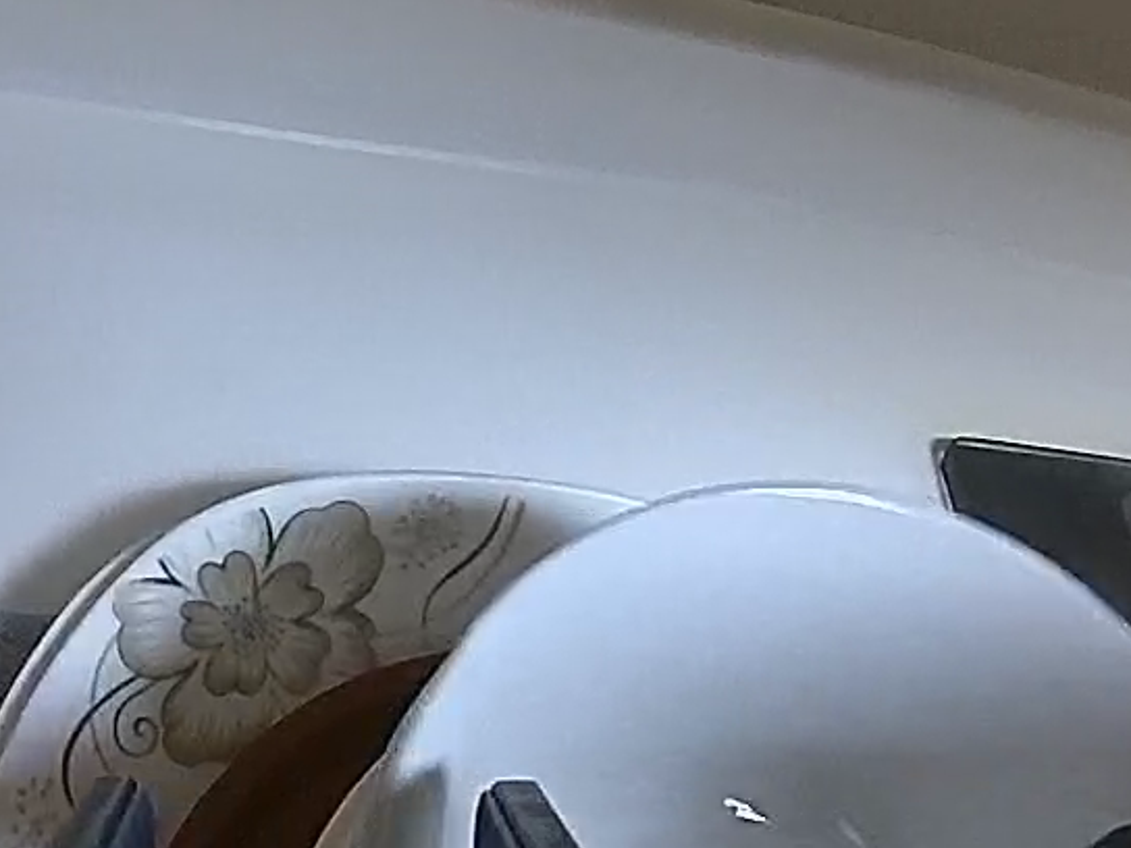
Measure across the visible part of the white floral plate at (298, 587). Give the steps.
True size ≈ 3.7 cm
Opposite edges: (181, 525), (303, 703)
Size in the image = √((303 - 181)² + (703 - 525)²) = 216 px
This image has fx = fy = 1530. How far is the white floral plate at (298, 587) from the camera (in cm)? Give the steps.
Depth = focal length × true size / size in the image = 1530 × 3.7 / 216 = 26.2 cm
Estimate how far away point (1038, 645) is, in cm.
17.2
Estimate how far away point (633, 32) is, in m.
0.363
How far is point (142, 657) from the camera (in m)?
0.250
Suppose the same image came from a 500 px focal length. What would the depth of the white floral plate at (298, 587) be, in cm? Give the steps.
Depth = focal length × true size / size in the image = 500 × 3.7 / 216 = 8.6 cm
